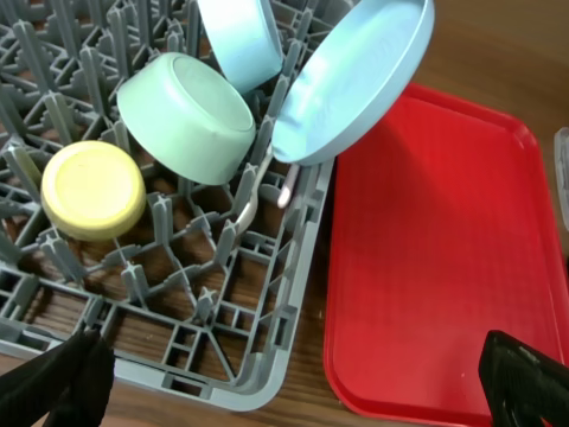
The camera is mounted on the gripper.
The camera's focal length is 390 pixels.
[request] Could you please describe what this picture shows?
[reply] A grey plastic dish rack holding pastel dishes and a yellow round item sits next to a red tray on a wooden surface, with dark gripper fingers at the lower edges.
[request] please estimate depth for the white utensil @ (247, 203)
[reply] About 13.5 inches from the camera.
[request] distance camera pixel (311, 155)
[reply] I'd say 11.4 inches.
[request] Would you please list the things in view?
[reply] I can see a grey dish rack, a green bowl, light blue dishes, a yellow round item, some utensils, a red tray and dark gripper fingers.
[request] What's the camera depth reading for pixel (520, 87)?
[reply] 23.6 inches.
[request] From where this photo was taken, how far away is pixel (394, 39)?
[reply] About 12.7 inches.
